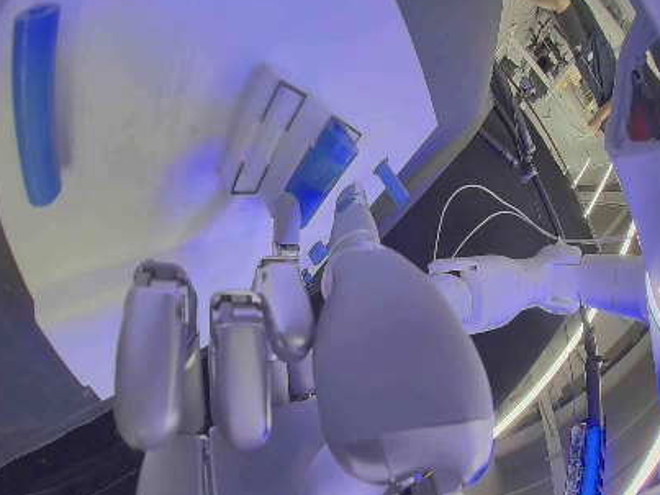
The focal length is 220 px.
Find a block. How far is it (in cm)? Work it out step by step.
Position in the image: (323, 166)
Opposite edges: (303, 159), (335, 182)
Apparent size = √((335 - 303)² + (182 - 159)²) = 39 px
Actual size ≈ 2.2 cm
Depth = focal length · actual size / apparent size = 220 · 2.2 / 39 = 12.4 cm
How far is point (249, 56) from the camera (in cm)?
7.2
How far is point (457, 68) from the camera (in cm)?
18.0
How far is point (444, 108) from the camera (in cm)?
24.4
